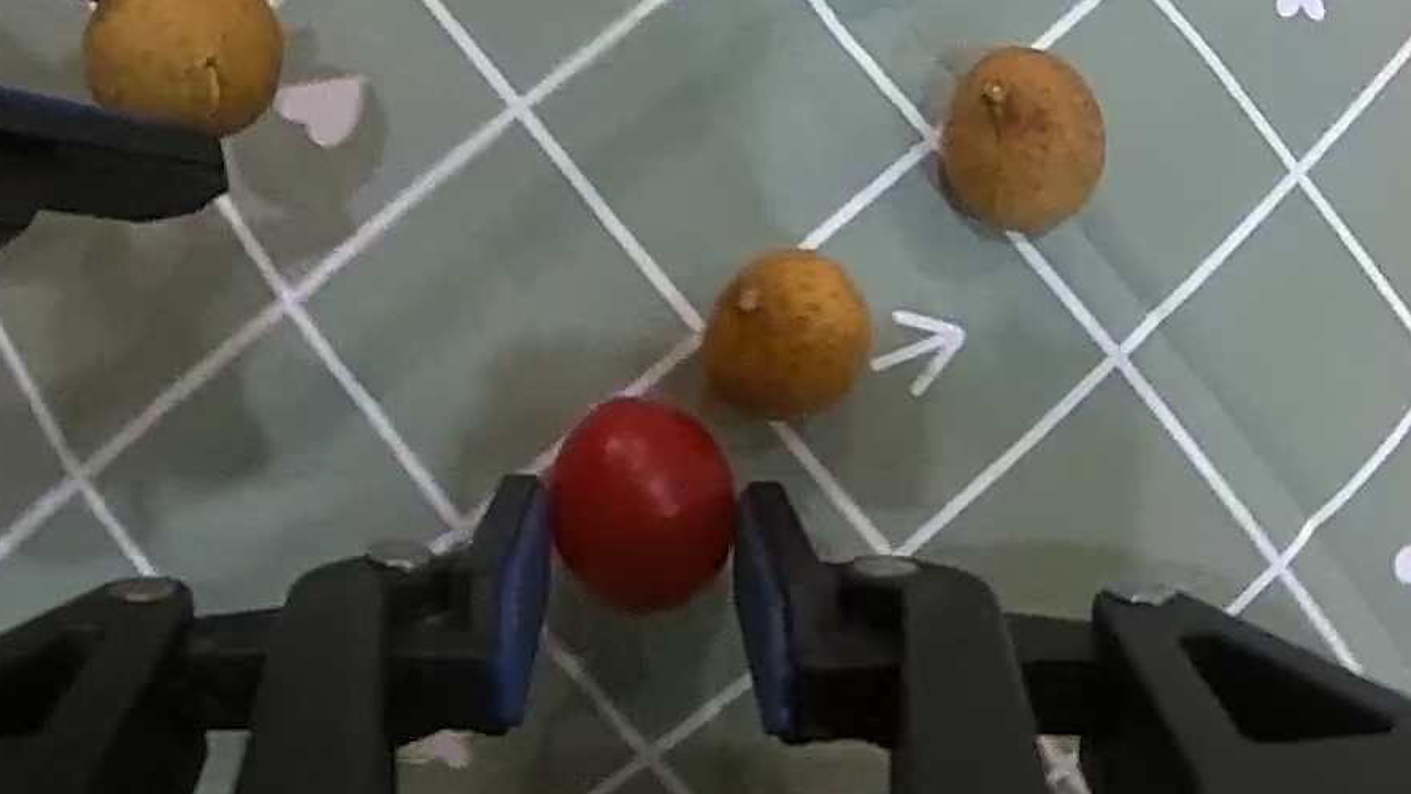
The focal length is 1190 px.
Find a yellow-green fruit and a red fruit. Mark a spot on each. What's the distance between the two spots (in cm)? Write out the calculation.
Yellow-green fruit: at (183, 35), depth ≈ 13.9 cm
Red fruit: at (642, 488), depth ≈ 14.7 cm
Difference across the image ≈ 8.0 cm
Depth difference = 14.7 − 13.9 = 0.8 cm
Straight-line distance = √(difference across the image² + depth difference²) = √(8.0² + 0.8²) = 8.0 cm
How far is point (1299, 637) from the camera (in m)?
0.175
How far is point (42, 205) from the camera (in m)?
0.123
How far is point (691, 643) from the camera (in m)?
0.181
